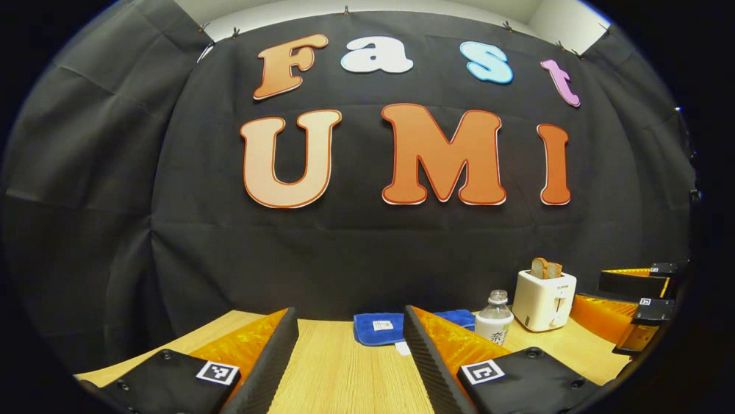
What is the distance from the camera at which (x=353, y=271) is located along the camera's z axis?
641 mm

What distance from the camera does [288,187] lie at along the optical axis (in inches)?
24.58

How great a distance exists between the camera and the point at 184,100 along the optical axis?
1.828ft

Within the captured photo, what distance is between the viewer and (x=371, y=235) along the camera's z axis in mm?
636

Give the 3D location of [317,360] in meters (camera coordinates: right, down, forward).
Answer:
(-0.107, 0.397, 0.419)

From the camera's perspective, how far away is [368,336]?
1.759 ft

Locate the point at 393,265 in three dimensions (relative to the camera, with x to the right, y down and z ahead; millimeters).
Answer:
(75, 185, 640)

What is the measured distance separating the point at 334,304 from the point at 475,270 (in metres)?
0.43

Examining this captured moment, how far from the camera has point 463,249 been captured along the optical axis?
611 millimetres

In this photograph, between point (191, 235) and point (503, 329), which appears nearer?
point (503, 329)

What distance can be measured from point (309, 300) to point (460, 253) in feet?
1.53

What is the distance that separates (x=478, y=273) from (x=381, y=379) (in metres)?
0.43

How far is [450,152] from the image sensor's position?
62.0cm

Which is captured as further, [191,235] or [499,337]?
[191,235]

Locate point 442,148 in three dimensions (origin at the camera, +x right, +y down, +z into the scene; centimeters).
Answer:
(21.2, -18.5, 62.3)

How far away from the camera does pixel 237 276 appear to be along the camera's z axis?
615 millimetres

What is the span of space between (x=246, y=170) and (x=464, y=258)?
0.69 m

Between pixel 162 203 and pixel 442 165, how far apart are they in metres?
0.87

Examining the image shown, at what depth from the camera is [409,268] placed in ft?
2.09

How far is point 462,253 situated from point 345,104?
0.58 metres

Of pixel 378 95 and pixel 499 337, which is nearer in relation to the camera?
pixel 499 337
